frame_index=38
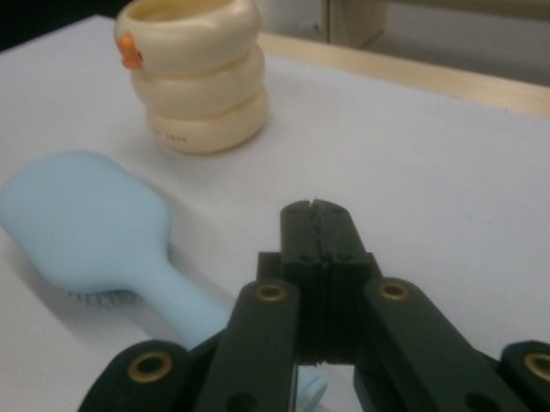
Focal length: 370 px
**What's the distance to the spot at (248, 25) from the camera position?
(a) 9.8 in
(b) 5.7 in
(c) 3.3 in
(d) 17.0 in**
(a)

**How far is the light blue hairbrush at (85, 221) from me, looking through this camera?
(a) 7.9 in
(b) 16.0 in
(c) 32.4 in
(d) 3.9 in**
(a)

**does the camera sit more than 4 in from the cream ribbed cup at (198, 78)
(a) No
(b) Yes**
(b)

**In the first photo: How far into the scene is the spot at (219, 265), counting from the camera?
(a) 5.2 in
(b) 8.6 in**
(b)

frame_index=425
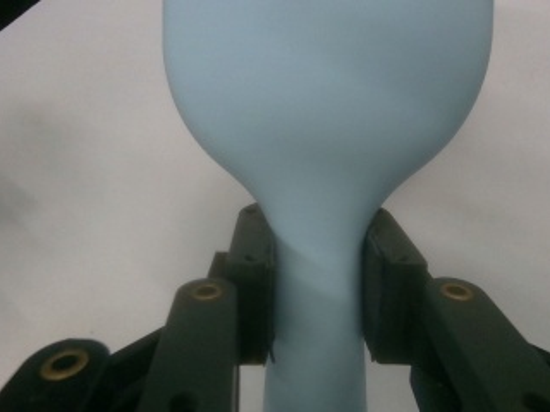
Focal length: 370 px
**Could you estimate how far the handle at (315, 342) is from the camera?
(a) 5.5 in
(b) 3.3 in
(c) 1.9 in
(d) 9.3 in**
(b)

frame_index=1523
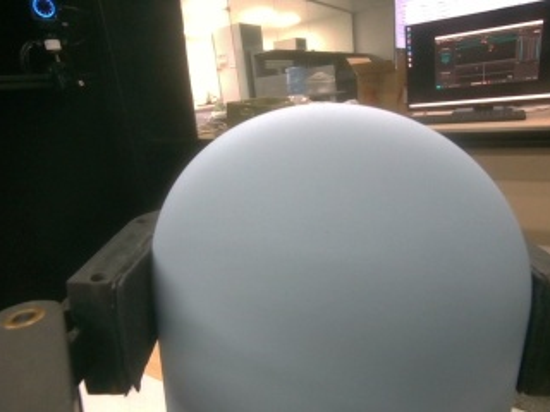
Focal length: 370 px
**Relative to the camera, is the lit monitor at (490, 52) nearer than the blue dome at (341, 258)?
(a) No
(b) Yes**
(a)

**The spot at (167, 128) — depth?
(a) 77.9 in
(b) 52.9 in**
(b)

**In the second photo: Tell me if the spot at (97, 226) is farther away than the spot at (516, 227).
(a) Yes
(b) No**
(a)

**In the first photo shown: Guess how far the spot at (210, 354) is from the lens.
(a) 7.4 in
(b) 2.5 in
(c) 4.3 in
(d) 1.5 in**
(b)

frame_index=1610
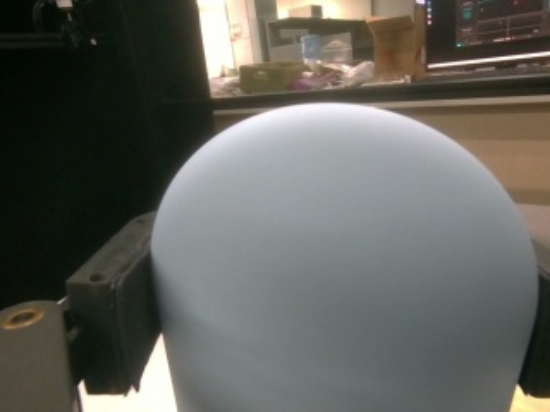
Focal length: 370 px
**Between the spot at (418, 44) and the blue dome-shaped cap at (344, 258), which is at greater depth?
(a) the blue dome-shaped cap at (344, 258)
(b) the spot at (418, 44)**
(b)

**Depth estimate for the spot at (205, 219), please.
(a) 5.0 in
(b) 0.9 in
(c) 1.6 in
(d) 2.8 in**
(d)

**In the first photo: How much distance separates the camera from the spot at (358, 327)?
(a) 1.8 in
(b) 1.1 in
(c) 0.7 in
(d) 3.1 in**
(d)

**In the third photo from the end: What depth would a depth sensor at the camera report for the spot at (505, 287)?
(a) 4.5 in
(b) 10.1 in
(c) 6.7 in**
(c)

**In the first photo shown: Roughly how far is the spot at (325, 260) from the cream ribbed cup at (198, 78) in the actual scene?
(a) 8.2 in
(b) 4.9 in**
(a)

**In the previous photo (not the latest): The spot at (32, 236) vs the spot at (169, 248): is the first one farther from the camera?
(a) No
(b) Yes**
(b)

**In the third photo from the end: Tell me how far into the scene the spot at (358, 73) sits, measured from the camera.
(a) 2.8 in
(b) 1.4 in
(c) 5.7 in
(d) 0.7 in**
(a)

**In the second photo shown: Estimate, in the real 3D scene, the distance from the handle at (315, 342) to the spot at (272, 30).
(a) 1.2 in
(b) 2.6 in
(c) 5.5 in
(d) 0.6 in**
(b)

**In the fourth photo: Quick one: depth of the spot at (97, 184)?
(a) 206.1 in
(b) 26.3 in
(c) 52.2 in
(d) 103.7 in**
(c)

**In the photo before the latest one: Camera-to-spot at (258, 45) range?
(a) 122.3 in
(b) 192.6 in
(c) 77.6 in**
(b)

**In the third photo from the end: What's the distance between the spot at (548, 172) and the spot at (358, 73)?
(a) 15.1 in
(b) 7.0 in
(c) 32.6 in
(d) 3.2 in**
(b)

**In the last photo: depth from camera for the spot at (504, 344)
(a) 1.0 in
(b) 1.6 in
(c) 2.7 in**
(c)

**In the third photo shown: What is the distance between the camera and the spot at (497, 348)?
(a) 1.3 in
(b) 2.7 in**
(b)

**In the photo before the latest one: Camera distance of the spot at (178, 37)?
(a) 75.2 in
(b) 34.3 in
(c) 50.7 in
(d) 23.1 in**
(c)

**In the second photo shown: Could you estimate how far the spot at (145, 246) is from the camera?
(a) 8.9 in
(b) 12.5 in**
(a)

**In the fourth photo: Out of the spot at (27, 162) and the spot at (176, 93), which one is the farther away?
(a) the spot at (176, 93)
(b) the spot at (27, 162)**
(a)

